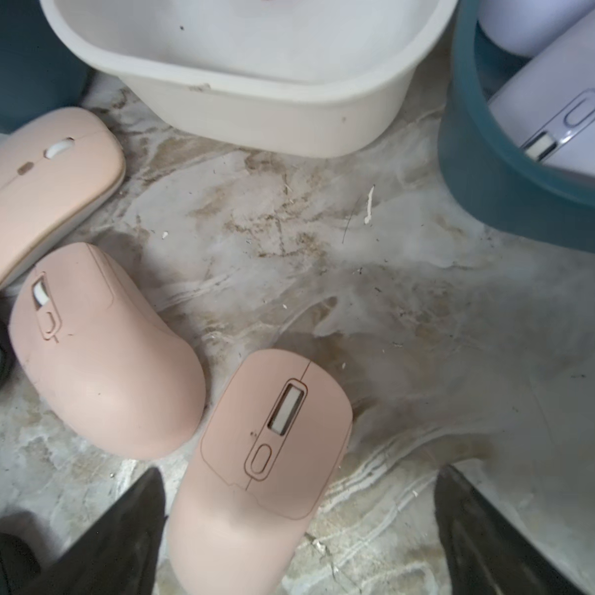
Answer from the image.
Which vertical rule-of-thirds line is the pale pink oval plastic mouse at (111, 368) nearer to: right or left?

left

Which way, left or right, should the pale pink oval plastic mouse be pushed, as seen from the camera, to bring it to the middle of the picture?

right

